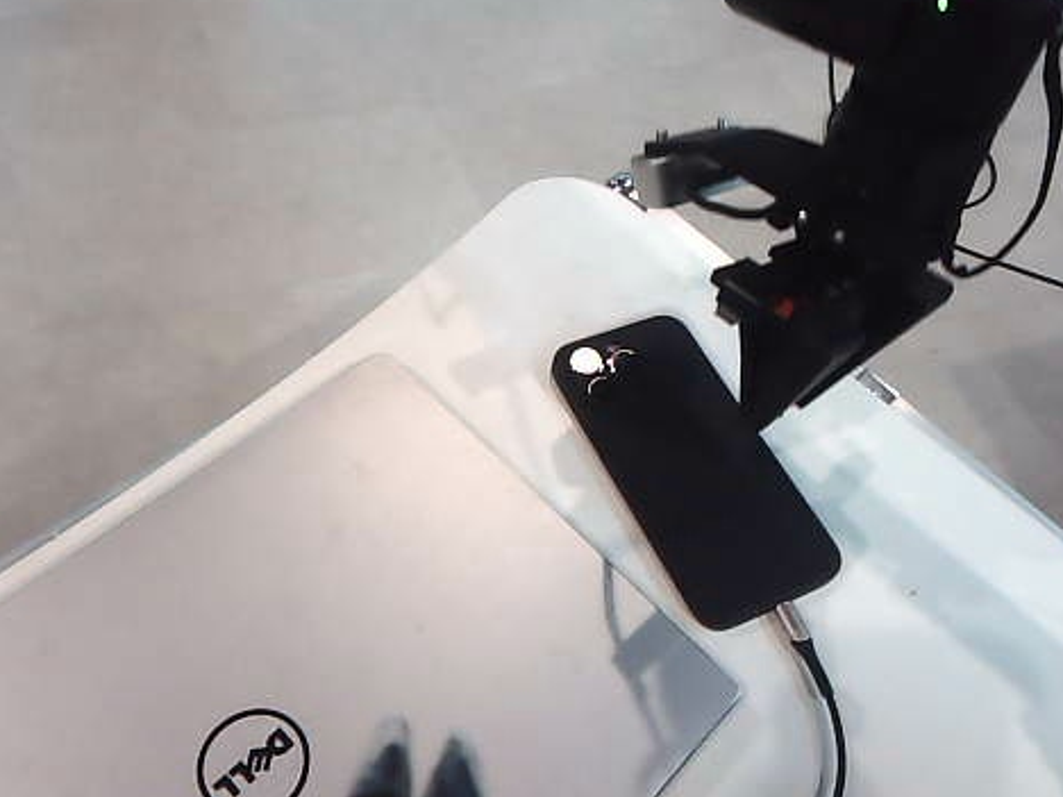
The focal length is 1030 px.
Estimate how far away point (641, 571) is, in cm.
47.4
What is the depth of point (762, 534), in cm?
48.7
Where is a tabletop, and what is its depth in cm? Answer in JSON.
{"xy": [1002, 616], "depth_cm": 48.8}
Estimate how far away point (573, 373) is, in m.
0.528
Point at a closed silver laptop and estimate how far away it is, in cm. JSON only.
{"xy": [255, 664], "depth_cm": 40.2}
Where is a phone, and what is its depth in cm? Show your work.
Position in the image: (696, 468)
Edge pixels: (609, 333), (778, 602)
Apparent size = √((778 - 609)² + (602 - 333)²) = 318 px
Physical size ≈ 16.1 cm
Distance = focal length × physical size / apparent size = 1030 × 16.1 / 318 = 52.1 cm
